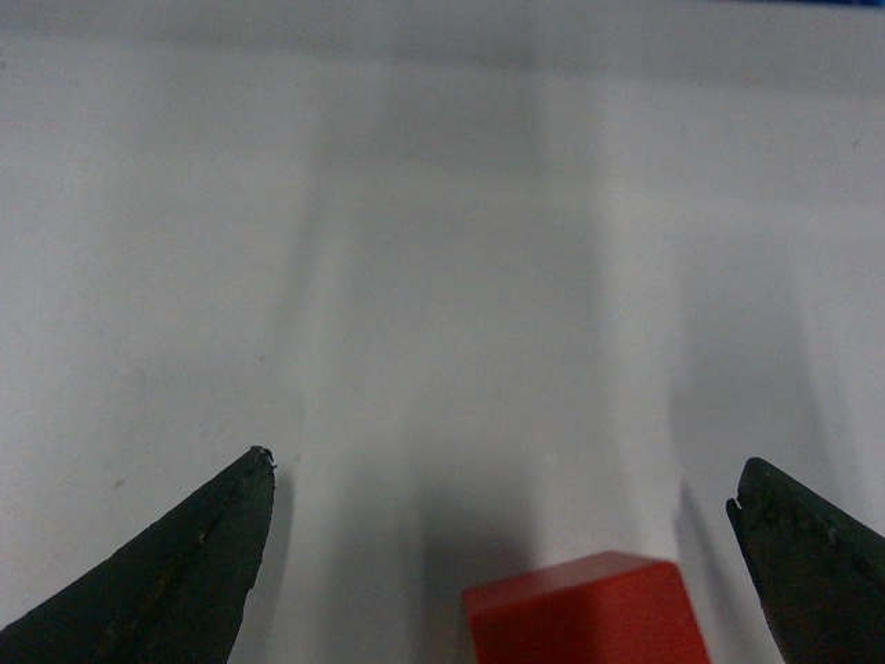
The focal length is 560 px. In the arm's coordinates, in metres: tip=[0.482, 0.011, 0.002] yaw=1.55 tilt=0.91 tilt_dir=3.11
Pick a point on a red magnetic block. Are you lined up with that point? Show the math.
Red magnetic block: at (588, 612)
Spot straight below the gripper: (492, 484)
Error right in the picture ≈ 0.011 m
Error up in the picture ≈ -0.024 m
Picture right, in the arm's axes = (cos(yaw), sin(yaw)) = (cos(1.55), sin(1.55)) = (0.021, 1.000)
Picture up, in the arm's axes = (-sin(yaw), cos(yaw)) = (-1.000, 0.021)
Move = error right × picture right + error up × picture up = 0.011 × (0.021, 1.000) + (-0.024) × (-1.000, 0.021) = (0.024, 0.010) m
Target = tip + move = (0.482, 0.011) + (0.024, 0.010) = (0.506, 0.021) m
Length of the move = √(0.024² + 0.010²) = 0.026 m
Lined up (within 0.02 m)? 0.026 ≥ 0.02, so no
